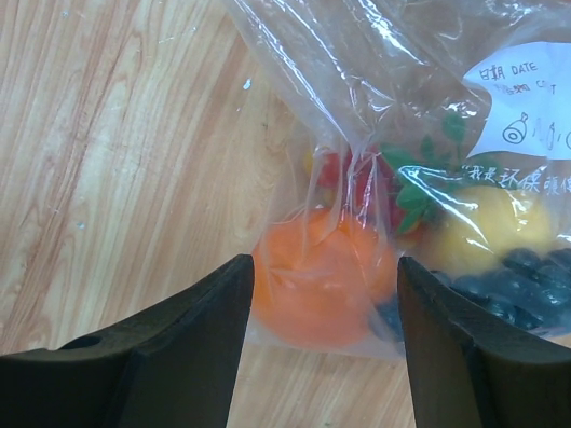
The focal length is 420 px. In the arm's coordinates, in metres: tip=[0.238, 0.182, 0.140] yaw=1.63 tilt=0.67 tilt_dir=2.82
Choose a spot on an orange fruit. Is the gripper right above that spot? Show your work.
Orange fruit: at (325, 268)
Spot straight below the gripper: (275, 194)
Offset right in the image ≈ 0.014 m
Offset up in the image ≈ -0.023 m
Image right, in the arm's axes = (cos(yaw), sin(yaw)) = (cos(1.63), sin(1.63)) = (-0.059, 0.998)
Image up, in the arm's axes = (-sin(yaw), cos(yaw)) = (-0.998, -0.059)
Move = offset right × image right + offset up × image up = 0.014 × (-0.059, 0.998) + (-0.023) × (-0.998, -0.059) = (0.022, 0.015) m
Target = tip + move = (0.238, 0.182) + (0.022, 0.015) = (0.260, 0.197) m
Length of the move = √(0.022² + 0.015²) = 0.027 m
Lined up (within 0.02 m)? 0.027 ≥ 0.02, so no
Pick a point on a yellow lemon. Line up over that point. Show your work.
Yellow lemon: at (488, 222)
Spot straight below the gripper: (275, 194)
Offset right in the image ≈ 0.079 m
Offset up in the image ≈ 0.004 m
Image right, in the arm's axes = (cos(yaw), sin(yaw)) = (cos(1.63), sin(1.63)) = (-0.059, 0.998)
Image up, in the arm's axes = (-sin(yaw), cos(yaw)) = (-0.998, -0.059)
Move = offset right × image right + offset up × image up = 0.079 × (-0.059, 0.998) + 0.004 × (-0.998, -0.059) = (-0.009, 0.079) m
Target = tip + move = (0.238, 0.182) + (-0.009, 0.079) = (0.229, 0.261) m
Length of the move = √((-0.009)² + 0.079²) = 0.080 m
Already lined up (within 0.02 m)? 0.080 ≥ 0.02, so no
